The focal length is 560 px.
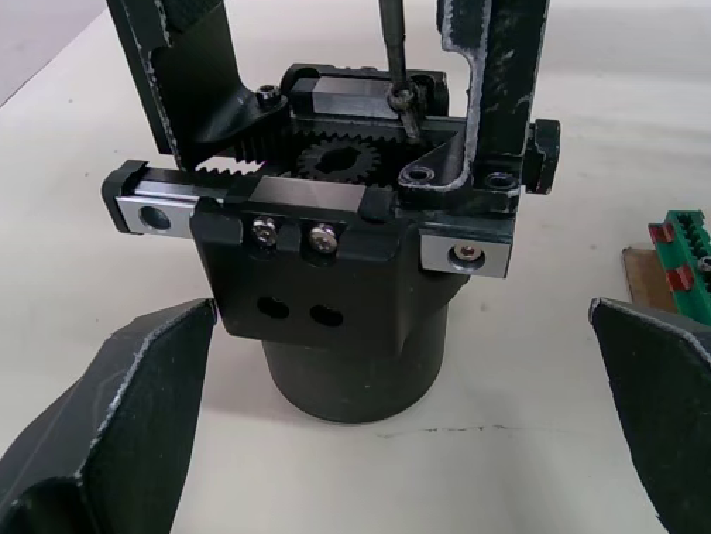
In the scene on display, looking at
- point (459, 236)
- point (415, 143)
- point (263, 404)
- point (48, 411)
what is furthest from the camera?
point (263, 404)

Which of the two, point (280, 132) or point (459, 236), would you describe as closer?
point (459, 236)

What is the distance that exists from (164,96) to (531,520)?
10.6cm

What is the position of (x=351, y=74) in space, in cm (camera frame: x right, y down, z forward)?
(-0.1, -4.1, 11.9)

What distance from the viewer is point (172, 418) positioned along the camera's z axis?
80 millimetres

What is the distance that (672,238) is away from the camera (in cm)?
15.4

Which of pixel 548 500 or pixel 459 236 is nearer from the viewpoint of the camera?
pixel 459 236

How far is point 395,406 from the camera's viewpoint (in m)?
0.128

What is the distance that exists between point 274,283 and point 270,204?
0.013 meters

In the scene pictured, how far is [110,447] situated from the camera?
0.061 meters

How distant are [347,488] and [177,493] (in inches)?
1.88

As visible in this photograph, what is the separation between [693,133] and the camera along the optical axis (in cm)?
20.7

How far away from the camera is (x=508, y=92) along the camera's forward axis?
7.9 centimetres

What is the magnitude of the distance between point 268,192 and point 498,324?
83 millimetres

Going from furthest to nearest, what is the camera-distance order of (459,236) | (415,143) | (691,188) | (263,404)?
(691,188) → (263,404) → (415,143) → (459,236)

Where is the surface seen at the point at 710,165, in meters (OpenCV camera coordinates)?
(0.124, -0.035, 0.192)

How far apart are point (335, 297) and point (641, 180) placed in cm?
14.7

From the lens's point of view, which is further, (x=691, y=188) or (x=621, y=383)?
(x=691, y=188)

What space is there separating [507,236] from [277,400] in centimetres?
7.7

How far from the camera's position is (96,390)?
66 mm

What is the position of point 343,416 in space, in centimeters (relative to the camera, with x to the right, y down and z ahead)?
(-0.3, 3.4, 12.7)

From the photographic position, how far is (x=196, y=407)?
0.092 metres

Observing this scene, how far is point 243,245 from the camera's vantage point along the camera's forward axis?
88 mm
